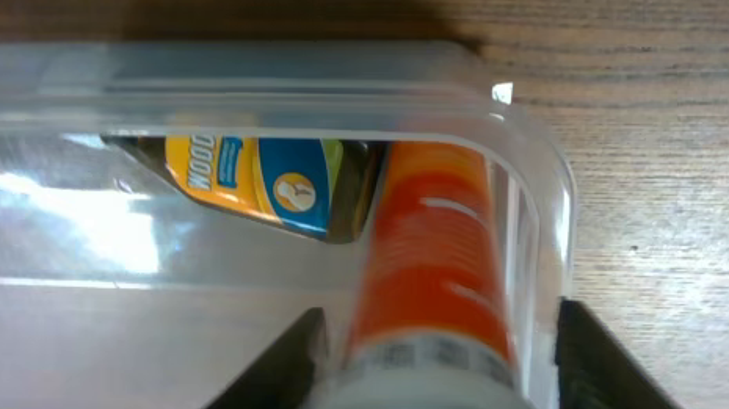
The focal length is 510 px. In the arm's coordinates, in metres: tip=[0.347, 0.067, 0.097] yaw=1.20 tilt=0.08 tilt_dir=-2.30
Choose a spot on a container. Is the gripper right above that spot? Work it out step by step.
Container: pixel (115, 293)
Going straight down, the gripper lands at: (443, 130)
Gap right in the picture: about -0.154 m
Gap up in the picture: about -0.090 m
Picture right, in the arm's axes = (cos(yaw), sin(yaw)) = (cos(1.20), sin(1.20)) = (0.362, 0.932)
Picture up, in the arm's axes = (-sin(yaw), cos(yaw)) = (-0.932, 0.362)
Move = gap right * picture right + gap up * picture up = -0.154 * (0.362, 0.932) + (-0.090) * (-0.932, 0.362) = (0.028, -0.176) m
Goal = tip + move = (0.347, 0.067) + (0.028, -0.176) = (0.375, -0.109) m
Length of the move = sqrt(0.028^2 + (-0.176)^2) = 0.178 m
Lined up (within 0.02 m)? 0.178 >= 0.02, so no
